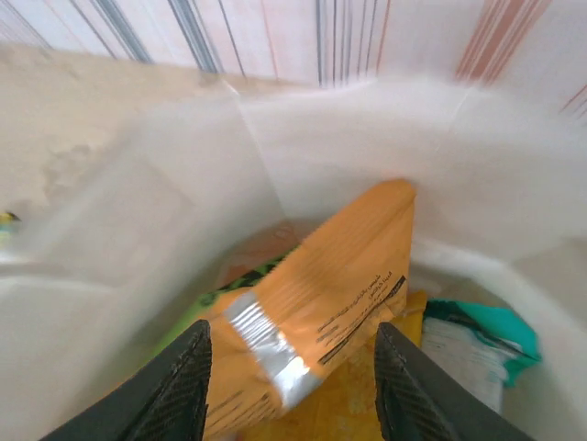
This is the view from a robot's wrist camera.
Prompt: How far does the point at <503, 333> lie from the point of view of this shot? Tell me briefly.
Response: The z-distance from the camera to the point at <503, 333> is 18.1 cm.

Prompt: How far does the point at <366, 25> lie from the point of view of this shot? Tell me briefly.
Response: The z-distance from the camera to the point at <366, 25> is 29.5 cm.

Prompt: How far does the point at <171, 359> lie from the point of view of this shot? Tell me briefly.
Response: The z-distance from the camera to the point at <171, 359> is 7.5 cm.

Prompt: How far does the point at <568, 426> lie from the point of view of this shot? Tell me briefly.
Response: The z-distance from the camera to the point at <568, 426> is 15.3 cm.

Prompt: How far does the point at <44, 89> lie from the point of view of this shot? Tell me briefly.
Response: The z-distance from the camera to the point at <44, 89> is 42.1 cm.

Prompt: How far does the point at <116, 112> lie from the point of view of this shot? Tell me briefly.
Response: The z-distance from the camera to the point at <116, 112> is 40.0 cm.

